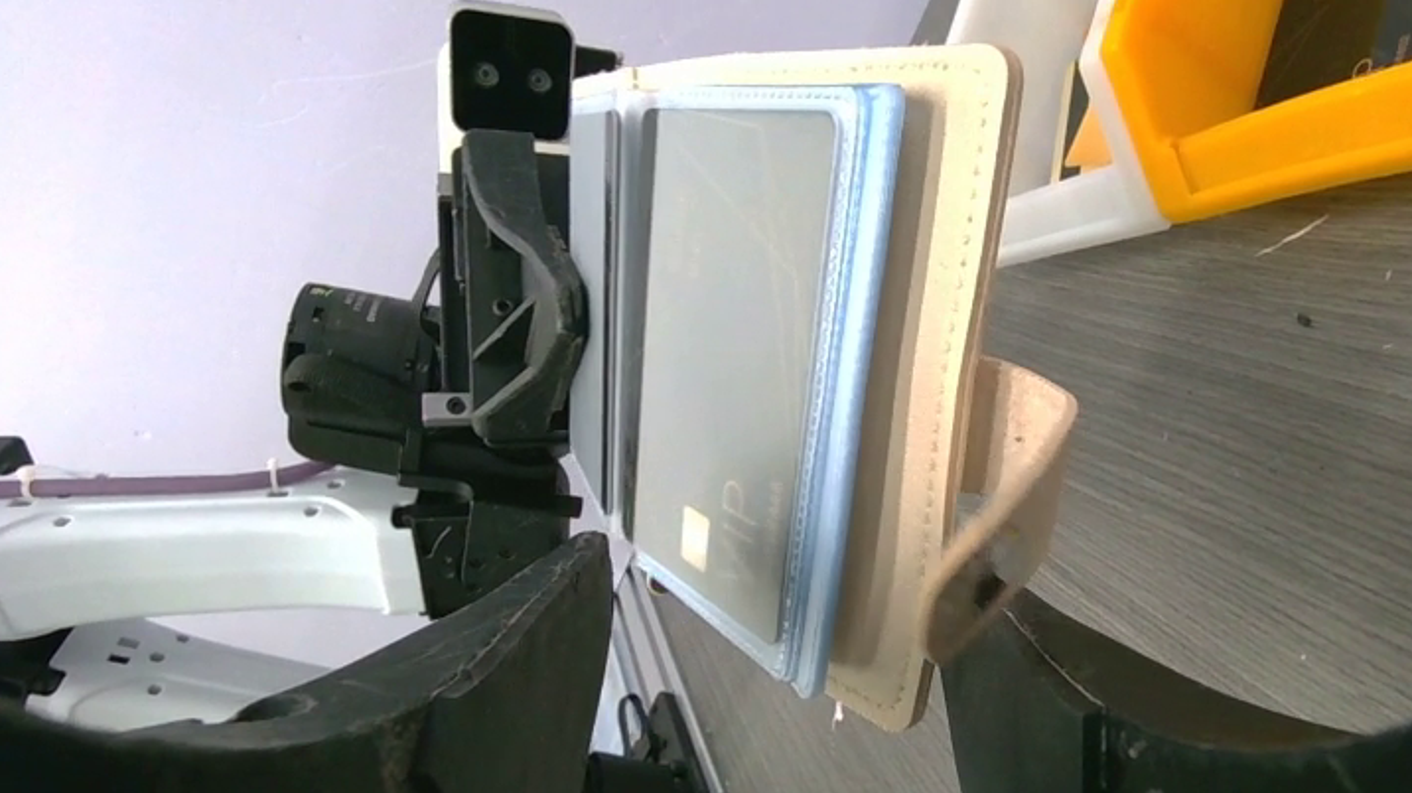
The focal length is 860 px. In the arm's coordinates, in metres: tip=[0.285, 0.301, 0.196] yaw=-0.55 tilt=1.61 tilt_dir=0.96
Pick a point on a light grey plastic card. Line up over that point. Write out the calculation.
Light grey plastic card: at (726, 324)
Where the gripper would land: (770, 560)
Offset right in the picture ≈ 0.026 m, ignoring height (the point only appears left of the landing spot because of the viewpoint)
Offset up in the picture ≈ 0.022 m
Picture right, in the arm's axes = (cos(yaw), sin(yaw)) = (cos(-0.55), sin(-0.55)) = (0.853, -0.523)
Picture up, in the arm's axes = (-sin(yaw), cos(yaw)) = (0.523, 0.853)
Move = offset right × picture right + offset up × picture up = 0.026 × (0.853, -0.523) + 0.022 × (0.523, 0.853) = (0.034, 0.005) m
New position = tip + move = (0.285, 0.301) + (0.034, 0.005) = (0.319, 0.306) m
Length of the move = √(0.034² + 0.005²) = 0.034 m
Lined up before moving (within 0.02 m)? 0.034 ≥ 0.02, so no
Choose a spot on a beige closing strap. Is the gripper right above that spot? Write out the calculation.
Beige closing strap: at (1012, 462)
Where the gripper would land: (770, 560)
Offset right in the picture ≈ 0.055 m
Offset up in the picture ≈ -0.018 m, ignoring height (the point only appears above the landing spot because of the viewpoint)
Picture right, in the arm's axes = (cos(yaw), sin(yaw)) = (cos(-0.55), sin(-0.55)) = (0.853, -0.523)
Picture up, in the arm's axes = (-sin(yaw), cos(yaw)) = (0.523, 0.853)
Move = offset right × picture right + offset up × picture up = 0.055 × (0.853, -0.523) + (-0.018) × (0.523, 0.853) = (0.038, -0.044) m
New position = tip + move = (0.285, 0.301) + (0.038, -0.044) = (0.323, 0.257) m
Length of the move = √(0.038² + (-0.044)²) = 0.058 m
Lined up (within 0.02 m)? 0.058 ≥ 0.02, so no
